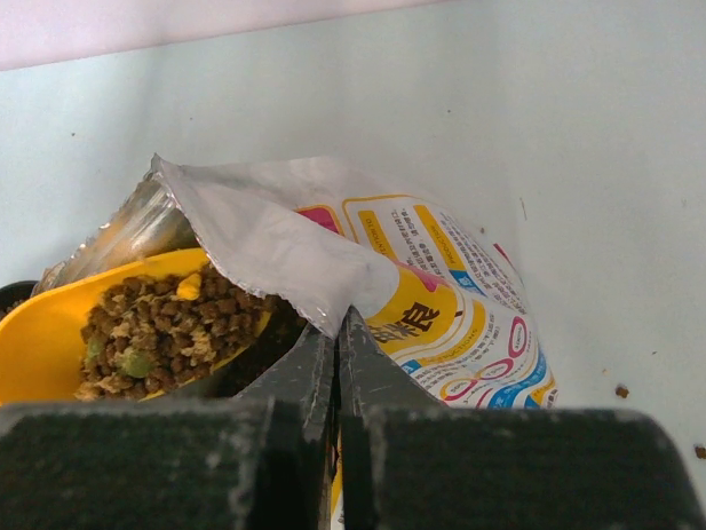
camera depth of the surface at (705, 430): 0.37 m
far object the surface at (220, 477) vs the surface at (109, 202): the surface at (109, 202)
range to the surface at (347, 152): 0.54 m
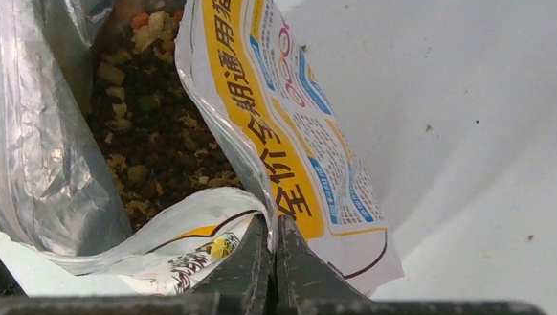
camera depth of the surface at (460, 216): 0.38 m
far object the surface at (421, 6) vs the surface at (198, 210): the surface at (421, 6)
range to the surface at (513, 131): 0.40 m
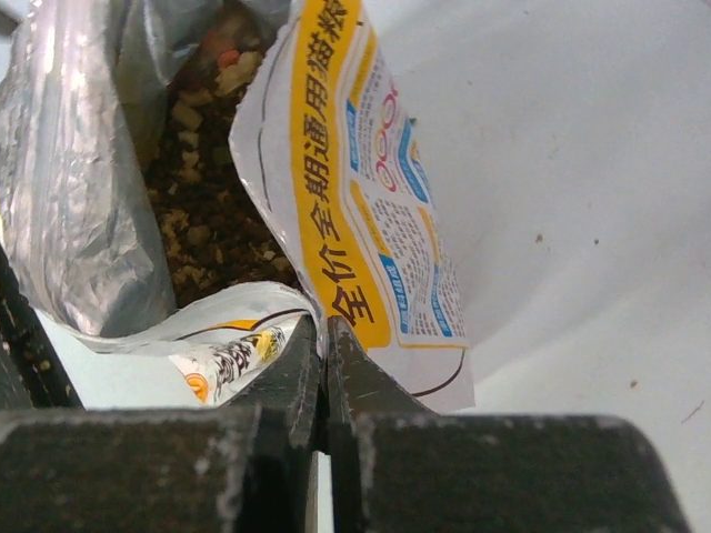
camera depth of the surface at (697, 328): 0.40 m
far object the surface at (441, 79) vs the surface at (354, 395): the surface at (441, 79)
range to the surface at (530, 355): 0.40 m
